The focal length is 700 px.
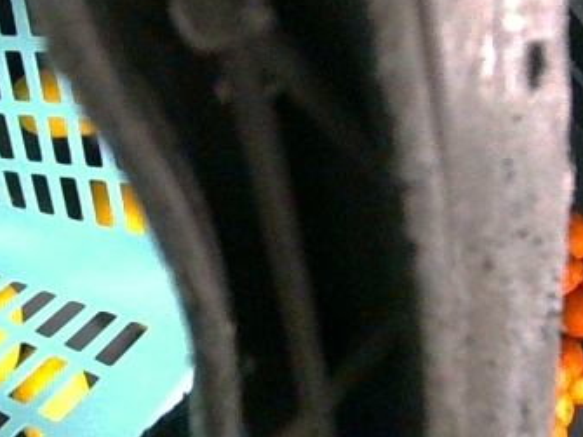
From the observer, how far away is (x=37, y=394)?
0.807 ft

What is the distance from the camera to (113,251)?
30.2 cm

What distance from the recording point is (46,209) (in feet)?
1.003

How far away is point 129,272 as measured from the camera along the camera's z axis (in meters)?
0.294

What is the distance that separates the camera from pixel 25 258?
30.0 centimetres

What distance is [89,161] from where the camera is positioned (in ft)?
0.944

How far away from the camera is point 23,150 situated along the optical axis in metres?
0.294

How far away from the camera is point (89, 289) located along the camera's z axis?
286 millimetres

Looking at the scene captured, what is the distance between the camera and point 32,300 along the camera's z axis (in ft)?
0.927
